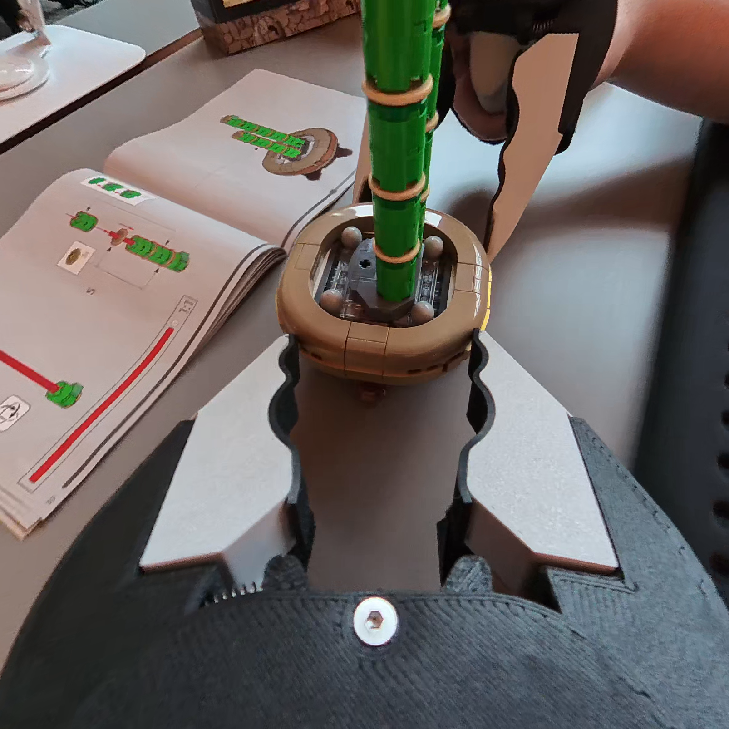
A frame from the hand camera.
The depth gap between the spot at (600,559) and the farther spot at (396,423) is 126 mm.
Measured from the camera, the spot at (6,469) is 185 mm away.
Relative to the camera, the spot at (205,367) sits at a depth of 207 mm.
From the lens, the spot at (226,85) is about 358 mm away.
